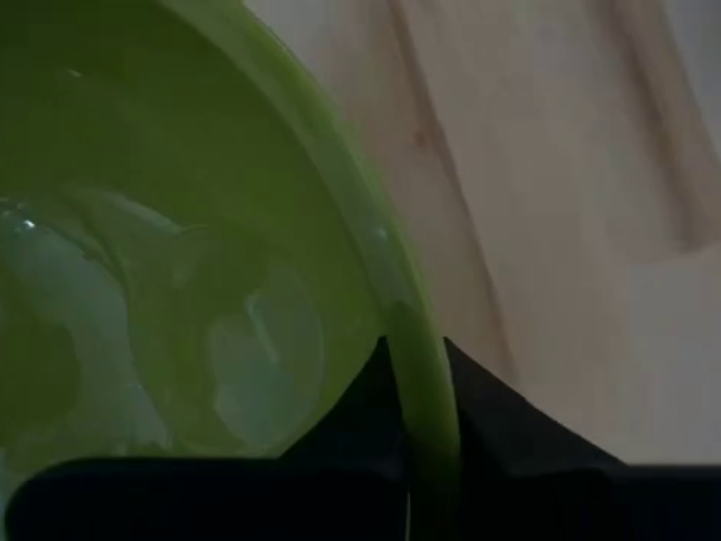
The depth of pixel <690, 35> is 18.1 centimeters.
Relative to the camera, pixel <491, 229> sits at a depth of 19.6 centimeters.
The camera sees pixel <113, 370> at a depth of 14.0 centimeters.
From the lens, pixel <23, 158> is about 13.0 centimeters away.
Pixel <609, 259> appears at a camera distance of 18.6 centimeters.
